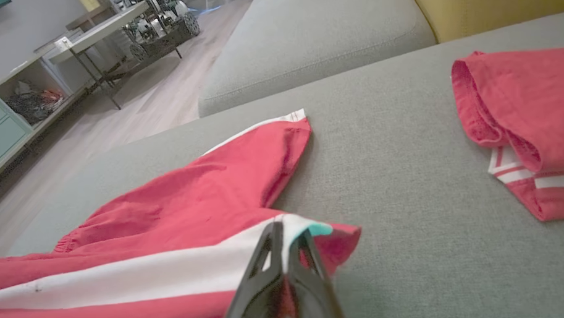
I need the depth offset of the spot at pixel x=24, y=128 relative to the spot at pixel x=249, y=142, please. In meters, please. Digits only.
1.73
What margin of depth does the spot at pixel x=83, y=115 have over the spot at pixel x=470, y=122 in meters? Digits only.
2.27
Is the spot at pixel x=66, y=138 at less than 1 metre from the camera? Answer yes or no.
no
i need the depth for the spot at pixel x=485, y=58
In meters, please. Digits only.
0.30
How far away does the spot at pixel x=201, y=59 sit from the point where this was shot in meters? Digits only.
2.43
